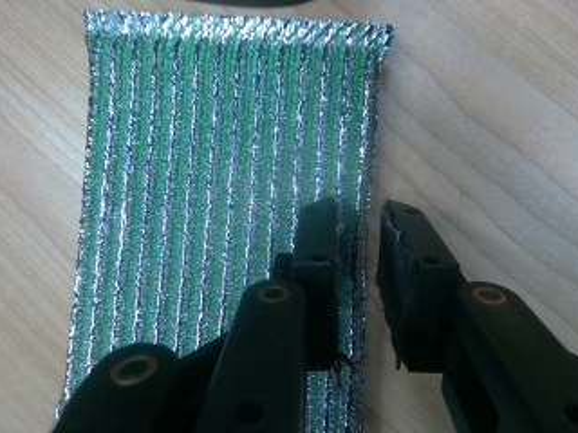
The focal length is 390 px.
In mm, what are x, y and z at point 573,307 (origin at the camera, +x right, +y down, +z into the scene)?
(85, 27, 110)

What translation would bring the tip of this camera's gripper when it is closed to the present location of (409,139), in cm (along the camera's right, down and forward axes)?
(2.0, -3.2, 0.8)

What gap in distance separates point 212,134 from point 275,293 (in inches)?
2.25

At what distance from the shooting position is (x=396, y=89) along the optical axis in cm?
12.1

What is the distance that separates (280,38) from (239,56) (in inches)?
0.53

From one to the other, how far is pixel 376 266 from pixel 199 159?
58 mm

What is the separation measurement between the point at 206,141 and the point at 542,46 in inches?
4.11

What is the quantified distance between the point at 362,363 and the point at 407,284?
0.052 m

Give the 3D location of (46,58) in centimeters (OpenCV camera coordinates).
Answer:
(-8.5, -5.5, 14.3)

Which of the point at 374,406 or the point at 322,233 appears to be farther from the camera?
the point at 374,406

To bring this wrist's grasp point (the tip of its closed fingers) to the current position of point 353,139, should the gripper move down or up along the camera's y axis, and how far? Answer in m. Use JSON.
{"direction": "up", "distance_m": 0.030}

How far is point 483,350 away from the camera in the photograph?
0.192 ft

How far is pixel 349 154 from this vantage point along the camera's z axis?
0.107 m

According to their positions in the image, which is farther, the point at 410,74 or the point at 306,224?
the point at 410,74

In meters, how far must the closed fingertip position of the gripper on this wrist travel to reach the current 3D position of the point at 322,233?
0.029

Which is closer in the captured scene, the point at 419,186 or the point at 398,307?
the point at 398,307

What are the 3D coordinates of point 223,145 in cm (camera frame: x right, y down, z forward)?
(-1.8, -2.0, 11.2)

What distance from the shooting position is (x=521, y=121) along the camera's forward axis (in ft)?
0.372

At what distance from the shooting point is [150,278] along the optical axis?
115 mm

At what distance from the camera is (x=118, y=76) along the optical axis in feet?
0.394

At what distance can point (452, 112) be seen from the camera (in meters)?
0.117

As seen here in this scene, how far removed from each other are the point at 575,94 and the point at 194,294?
0.417ft

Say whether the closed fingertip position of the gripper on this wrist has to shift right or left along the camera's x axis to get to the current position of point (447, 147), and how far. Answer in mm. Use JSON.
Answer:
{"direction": "right", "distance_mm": 31}

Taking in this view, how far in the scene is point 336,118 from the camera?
106 mm

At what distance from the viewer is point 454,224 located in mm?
116
